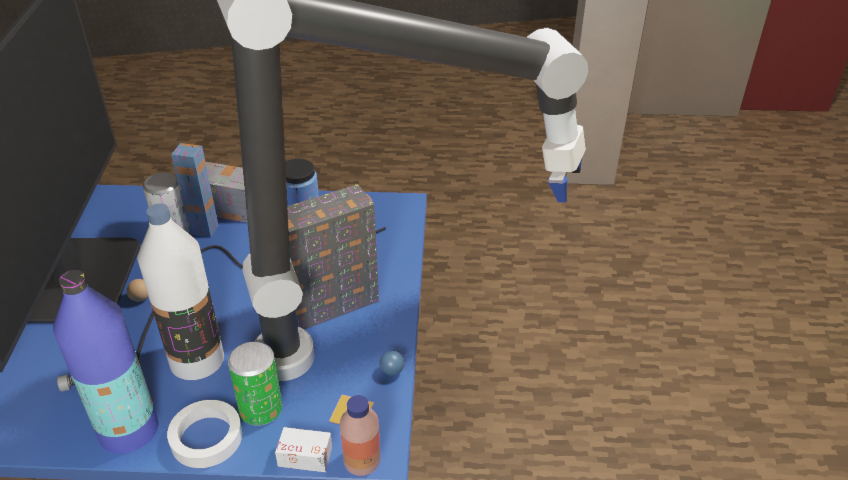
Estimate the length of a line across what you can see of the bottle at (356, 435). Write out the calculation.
Real size ≈ 5.1 cm
Endpoints: (341, 436), (378, 434)
Size in the image = √((378 - 341)² + (436 - 434)²) = 37 px
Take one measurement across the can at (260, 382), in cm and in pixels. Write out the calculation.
Real size ≈ 6.2 cm
Endpoints: (233, 387), (277, 379)
Size in the image = √((277 - 233)² + (387 - 379)²) = 45 px
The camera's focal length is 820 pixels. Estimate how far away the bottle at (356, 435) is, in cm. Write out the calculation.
Depth = focal length × real size / size in the image = 820 × 5.1 / 37 = 113.0 cm
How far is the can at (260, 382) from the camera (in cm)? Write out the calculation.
Depth = focal length × real size / size in the image = 820 × 6.2 / 45 = 113.0 cm
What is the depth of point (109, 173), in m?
2.908
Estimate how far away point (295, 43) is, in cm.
367.0
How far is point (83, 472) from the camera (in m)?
1.191
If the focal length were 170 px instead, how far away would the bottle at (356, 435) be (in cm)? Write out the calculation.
Depth = focal length × real size / size in the image = 170 × 5.1 / 37 = 23.4 cm
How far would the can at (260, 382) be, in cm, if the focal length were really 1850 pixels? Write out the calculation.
Depth = focal length × real size / size in the image = 1850 × 6.2 / 45 = 254.9 cm
